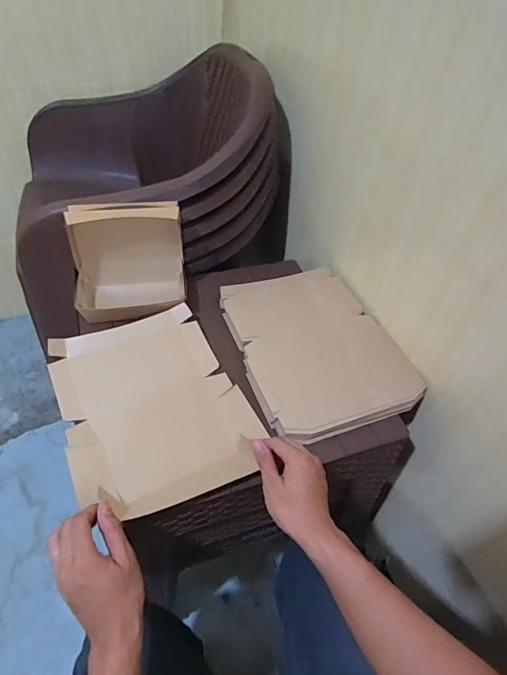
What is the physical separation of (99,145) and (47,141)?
127 millimetres

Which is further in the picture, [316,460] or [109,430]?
[109,430]

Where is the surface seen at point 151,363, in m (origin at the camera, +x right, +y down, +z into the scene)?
(-0.165, 0.043, 0.663)

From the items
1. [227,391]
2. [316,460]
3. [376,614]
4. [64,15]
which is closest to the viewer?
[376,614]

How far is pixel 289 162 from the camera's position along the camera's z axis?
911 millimetres

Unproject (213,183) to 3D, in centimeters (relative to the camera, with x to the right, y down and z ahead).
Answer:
(-7.4, -28.3, 75.0)

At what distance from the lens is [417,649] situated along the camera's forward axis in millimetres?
368

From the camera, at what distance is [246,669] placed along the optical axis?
921 mm

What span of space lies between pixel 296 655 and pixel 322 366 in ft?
1.268

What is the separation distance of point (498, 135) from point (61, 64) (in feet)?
3.624

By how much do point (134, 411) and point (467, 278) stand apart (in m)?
0.501

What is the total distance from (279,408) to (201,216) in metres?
0.409

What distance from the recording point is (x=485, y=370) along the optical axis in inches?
21.26

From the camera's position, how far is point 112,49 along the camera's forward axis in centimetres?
107.8

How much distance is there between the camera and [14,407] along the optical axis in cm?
128.0

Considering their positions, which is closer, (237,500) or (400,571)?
(237,500)

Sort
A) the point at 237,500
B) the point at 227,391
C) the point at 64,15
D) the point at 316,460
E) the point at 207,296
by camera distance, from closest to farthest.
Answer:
the point at 316,460 → the point at 237,500 → the point at 227,391 → the point at 207,296 → the point at 64,15

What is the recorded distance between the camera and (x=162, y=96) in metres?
1.053

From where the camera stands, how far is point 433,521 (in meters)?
0.712

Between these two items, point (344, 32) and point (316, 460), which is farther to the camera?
point (344, 32)

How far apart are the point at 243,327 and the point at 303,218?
0.349 metres

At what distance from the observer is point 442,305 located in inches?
23.00

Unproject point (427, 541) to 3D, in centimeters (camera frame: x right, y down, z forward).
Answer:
(31.6, 37.1, 73.9)
